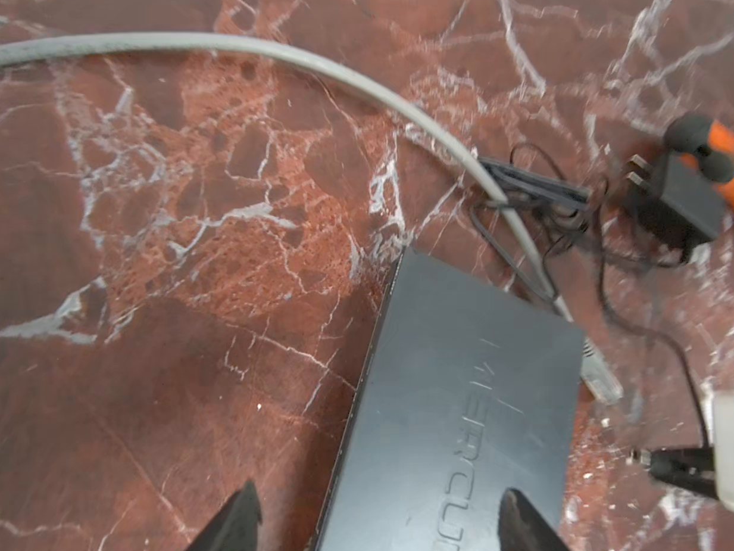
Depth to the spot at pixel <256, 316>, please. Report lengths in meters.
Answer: Roughly 0.174 meters.
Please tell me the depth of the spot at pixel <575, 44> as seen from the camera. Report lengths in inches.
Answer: Roughly 10.5 inches.
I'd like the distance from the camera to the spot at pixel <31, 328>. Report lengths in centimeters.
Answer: Roughly 14.9 centimeters.
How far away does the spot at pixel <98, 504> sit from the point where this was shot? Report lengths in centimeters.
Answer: Roughly 14.5 centimeters.
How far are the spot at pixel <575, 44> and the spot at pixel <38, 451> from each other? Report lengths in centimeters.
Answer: Roughly 34.9 centimeters.
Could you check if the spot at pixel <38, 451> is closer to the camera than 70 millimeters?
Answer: No.
